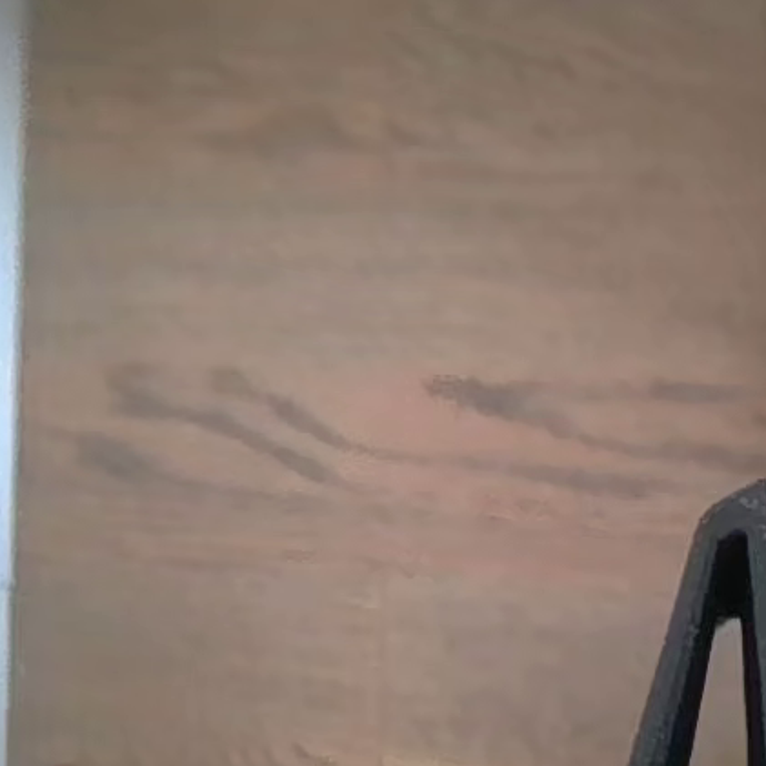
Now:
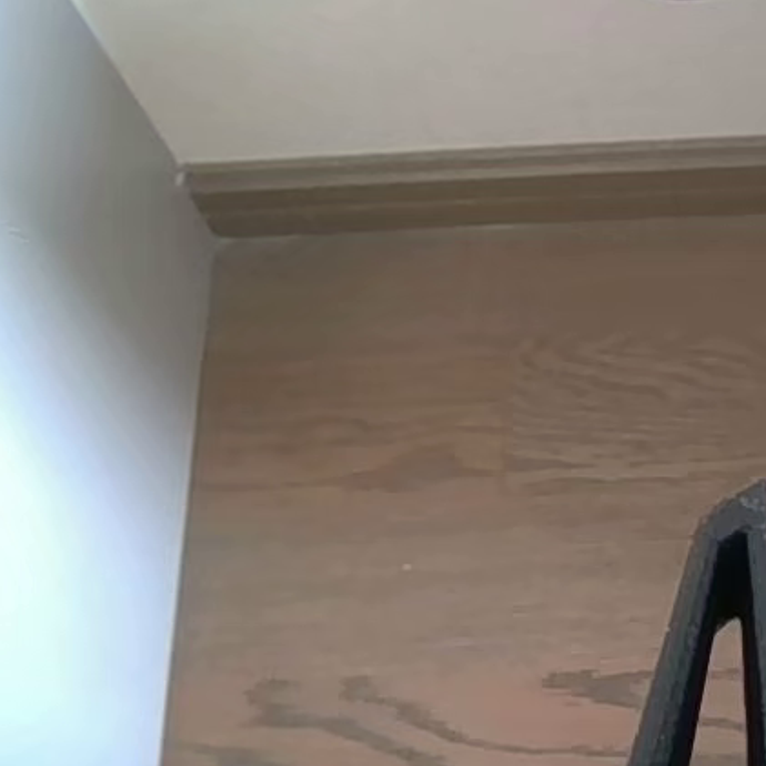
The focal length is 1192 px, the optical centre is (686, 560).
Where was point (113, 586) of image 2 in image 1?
out of view
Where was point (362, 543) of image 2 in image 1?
[230, 217]
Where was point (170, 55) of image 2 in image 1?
out of view
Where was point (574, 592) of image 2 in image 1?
[463, 293]
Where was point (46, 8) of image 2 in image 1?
out of view
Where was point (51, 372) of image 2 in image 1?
out of view
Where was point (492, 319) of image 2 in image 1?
out of view
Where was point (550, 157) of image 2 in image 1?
out of view
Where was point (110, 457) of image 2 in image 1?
out of view
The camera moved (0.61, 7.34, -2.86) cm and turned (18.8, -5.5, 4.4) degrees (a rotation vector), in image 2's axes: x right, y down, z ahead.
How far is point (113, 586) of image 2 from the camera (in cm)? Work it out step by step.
Same point in image 1: out of view, so can't triangulate
Depth ≈ 74.4 cm
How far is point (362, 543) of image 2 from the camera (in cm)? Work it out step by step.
Same point in image 1: (230, 217)
Lens distortion: small
Corrected for the turn = (230, 217) rotated by (-18.8, 5.5, -4.4) degrees = (362, 650)
Disparity in y = 650 - 543 = 107 px
Pixels from centre = 650 - 560 = 90 px
Depth = (focal length × move down - pixels from centre × move ahead) / disparity = (1192 × 7.34 - 90 × (-2.86)) / 107 = (8749.28 - (-257.4)) / 107 = 9006.68 / 107 = 84.2 cm
